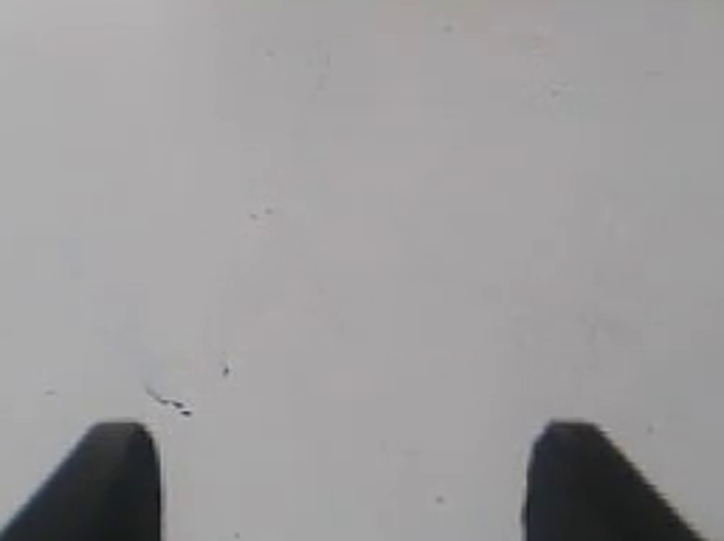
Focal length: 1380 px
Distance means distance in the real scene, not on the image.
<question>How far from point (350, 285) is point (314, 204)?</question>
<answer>~37 mm</answer>
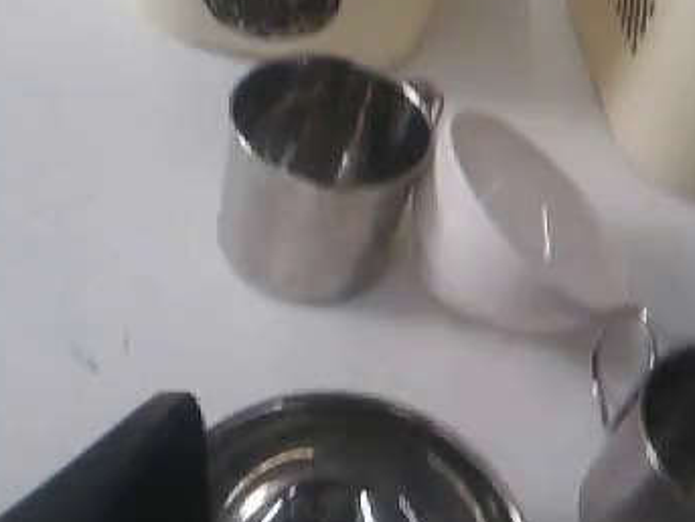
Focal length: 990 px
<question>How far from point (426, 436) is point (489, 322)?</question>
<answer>~117 mm</answer>
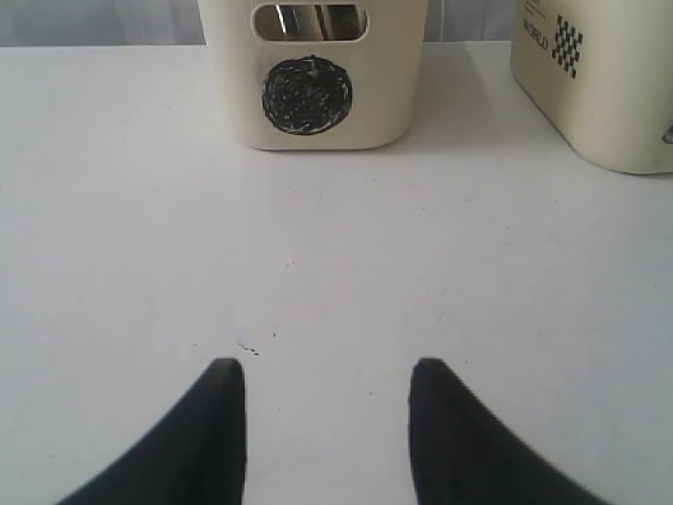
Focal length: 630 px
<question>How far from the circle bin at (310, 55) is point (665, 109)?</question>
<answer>~239 mm</answer>
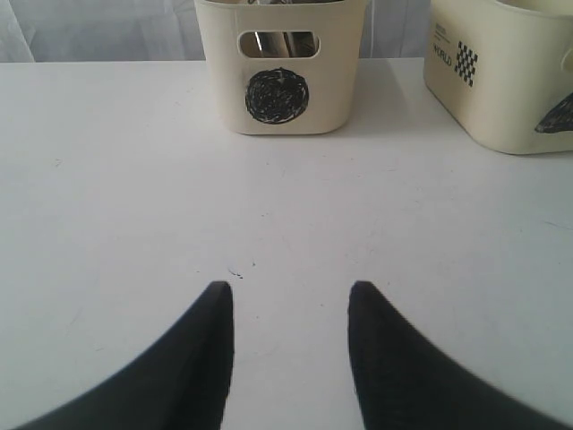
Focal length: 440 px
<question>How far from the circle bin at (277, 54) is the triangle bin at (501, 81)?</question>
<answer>~214 mm</answer>
